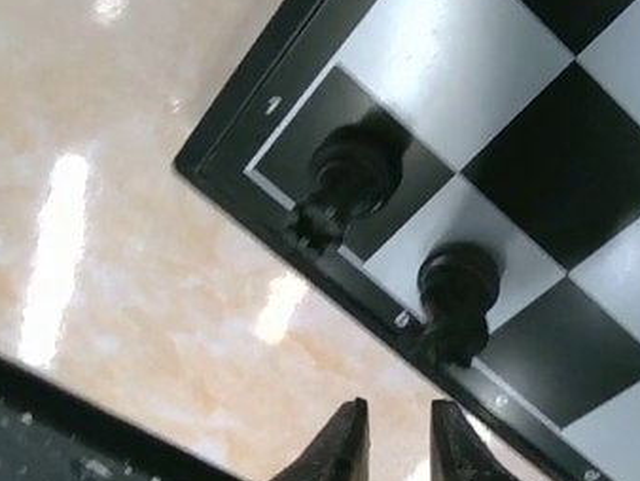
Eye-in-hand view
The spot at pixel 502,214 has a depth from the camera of 0.15 m.
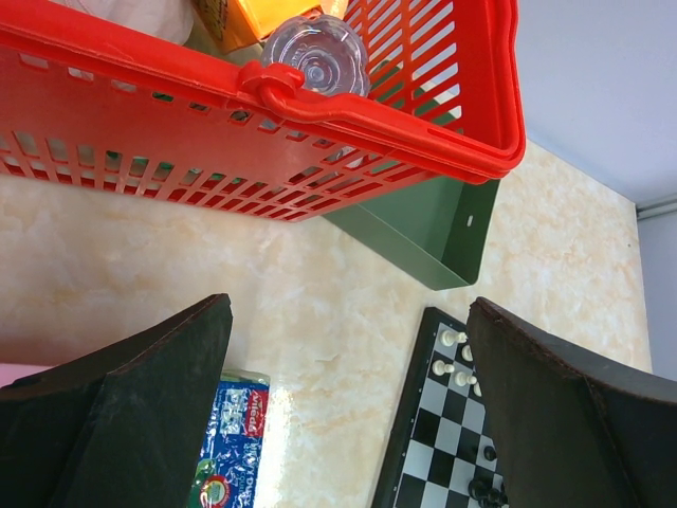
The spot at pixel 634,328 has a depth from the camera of 0.71 m.
